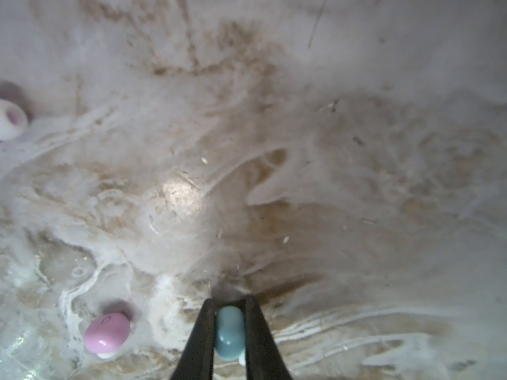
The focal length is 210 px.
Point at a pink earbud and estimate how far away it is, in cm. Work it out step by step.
Location: (107, 333)
Edge pixels: (92, 321), (122, 344)
Size in the image = sqrt((122 - 92)^2 + (344 - 321)^2) = 38 px
Physical size ≈ 1.8 cm
Depth = focal length * physical size / size in the image = 210 * 1.8 / 38 = 9.9 cm
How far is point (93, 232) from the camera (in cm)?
9.1
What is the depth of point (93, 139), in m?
0.075
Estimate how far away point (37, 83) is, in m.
0.070
